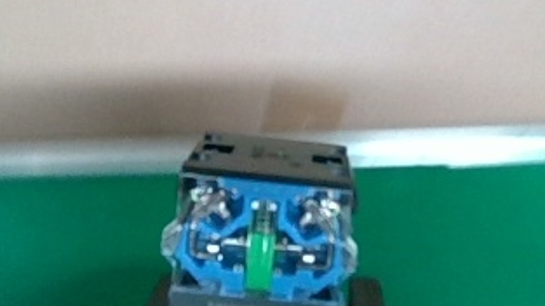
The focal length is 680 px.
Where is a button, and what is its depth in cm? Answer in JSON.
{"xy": [265, 254], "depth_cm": 13.0}
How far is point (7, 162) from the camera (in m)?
0.201
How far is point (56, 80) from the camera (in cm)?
26.0
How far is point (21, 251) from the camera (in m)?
0.193
